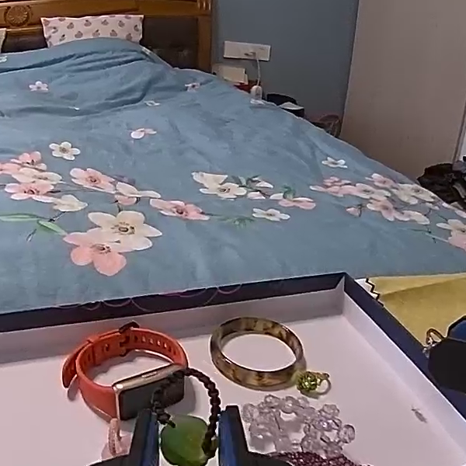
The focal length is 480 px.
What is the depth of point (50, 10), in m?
1.779
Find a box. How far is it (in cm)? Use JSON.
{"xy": [5, 446], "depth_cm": 23.6}
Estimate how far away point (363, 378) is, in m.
0.303
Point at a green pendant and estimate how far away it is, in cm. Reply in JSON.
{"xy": [182, 439], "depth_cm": 12.6}
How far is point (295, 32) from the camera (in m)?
2.214
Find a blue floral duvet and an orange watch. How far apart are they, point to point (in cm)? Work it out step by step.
Blue floral duvet: pixel (87, 170), depth ≈ 80.0 cm
Orange watch: pixel (126, 398), depth ≈ 25.0 cm
Gap in the image plane ≈ 31.1 cm
Depth gap = 80.0 - 25.0 = 55.0 cm
Distance = √(gap in the image plane² + depth gap²) = √(31.1² + 55.0²) = 63.2 cm
